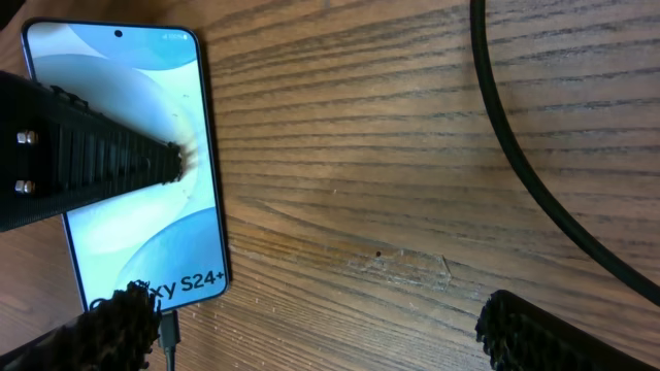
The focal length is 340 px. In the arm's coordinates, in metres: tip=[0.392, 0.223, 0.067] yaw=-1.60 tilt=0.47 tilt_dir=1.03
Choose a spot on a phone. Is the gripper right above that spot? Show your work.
Phone: at (145, 236)
Spot straight below the gripper: (390, 228)
Gap right in the picture: about -0.128 m
Gap up in the picture: about -0.013 m
Picture right, in the arm's axes = (cos(yaw), sin(yaw)) = (cos(-1.60), sin(-1.60)) = (-0.029, -1.000)
Picture up, in the arm's axes = (-sin(yaw), cos(yaw)) = (1.000, -0.029)
Move = gap right * picture right + gap up * picture up = -0.128 * (-0.029, -1.000) + (-0.013) * (1.000, -0.029) = (-0.009, 0.128) m
Goal = tip + move = (0.392, 0.223) + (-0.009, 0.128) = (0.383, 0.351) m
Length of the move = sqrt((-0.009)^2 + 0.128^2) = 0.128 m
Lined up (within 0.02 m)? 0.128 >= 0.02, so no
